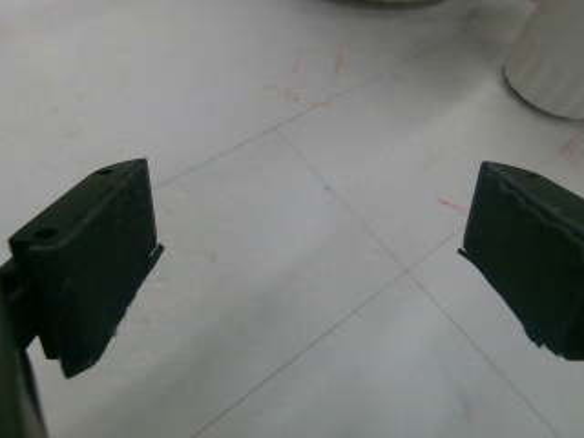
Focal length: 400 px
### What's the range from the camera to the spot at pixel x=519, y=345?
Roughly 5.9 in.

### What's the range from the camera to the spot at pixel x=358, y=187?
Roughly 7.2 in.

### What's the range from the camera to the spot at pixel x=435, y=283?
Roughly 6.3 in.

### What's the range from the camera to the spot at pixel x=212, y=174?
Roughly 7.0 in.

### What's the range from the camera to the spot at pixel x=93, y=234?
Roughly 2.9 in.

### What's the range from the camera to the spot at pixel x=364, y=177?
Roughly 7.3 in.

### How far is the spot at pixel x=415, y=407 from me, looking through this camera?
Roughly 5.4 in.

